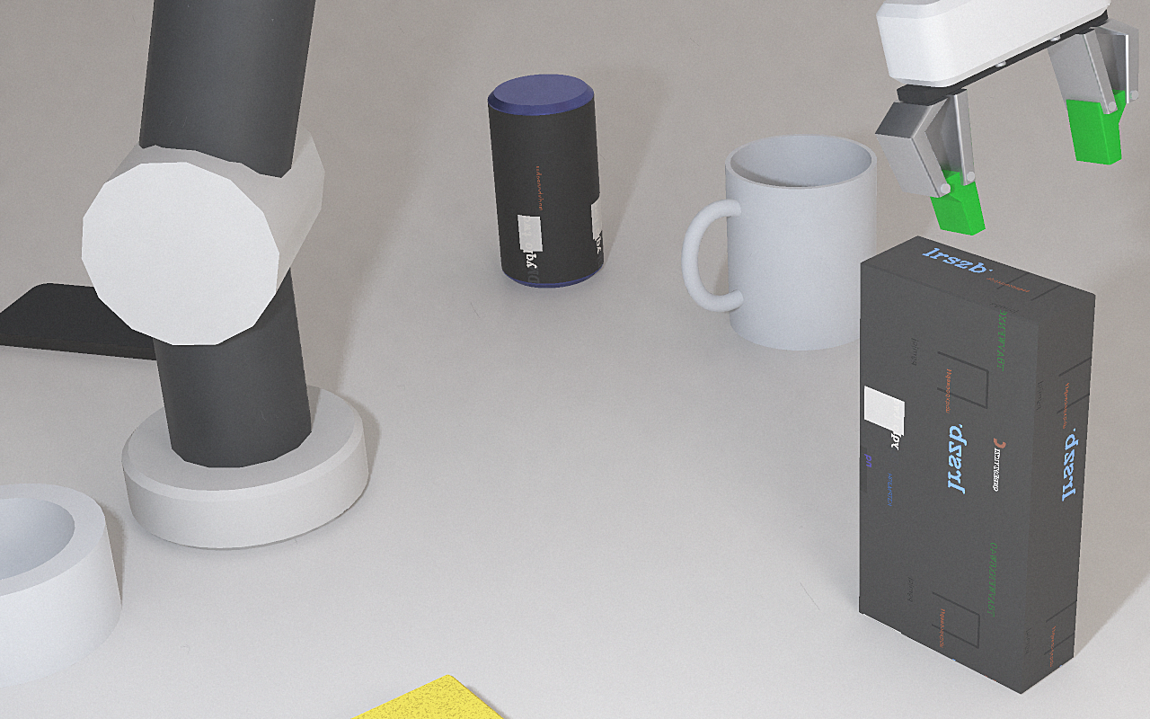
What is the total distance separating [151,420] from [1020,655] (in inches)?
18.72

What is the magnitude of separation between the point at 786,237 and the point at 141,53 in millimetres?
822

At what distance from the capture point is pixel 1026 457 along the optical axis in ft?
2.691

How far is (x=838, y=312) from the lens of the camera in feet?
3.840

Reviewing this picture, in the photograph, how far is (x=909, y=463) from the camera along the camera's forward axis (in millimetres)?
874

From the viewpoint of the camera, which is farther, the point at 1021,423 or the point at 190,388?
the point at 190,388

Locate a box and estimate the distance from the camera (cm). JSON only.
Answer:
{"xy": [973, 457], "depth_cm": 84.3}

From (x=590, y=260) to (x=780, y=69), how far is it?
1.377ft

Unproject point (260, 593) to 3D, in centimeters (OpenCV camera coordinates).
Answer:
(-15.3, 11.4, 98.0)

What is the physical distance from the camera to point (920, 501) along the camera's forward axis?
877 mm

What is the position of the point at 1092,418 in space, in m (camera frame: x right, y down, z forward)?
(0.278, 0.032, 1.085)

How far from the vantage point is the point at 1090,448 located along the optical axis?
3.467 feet

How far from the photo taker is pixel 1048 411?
0.816 m

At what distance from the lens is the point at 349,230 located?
4.531 feet

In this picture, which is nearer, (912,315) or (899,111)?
(912,315)

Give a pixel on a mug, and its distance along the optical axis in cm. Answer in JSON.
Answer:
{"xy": [791, 240], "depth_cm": 114.7}

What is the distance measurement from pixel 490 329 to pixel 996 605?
17.73 inches

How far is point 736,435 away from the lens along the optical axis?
1092 millimetres

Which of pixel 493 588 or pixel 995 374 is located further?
pixel 493 588
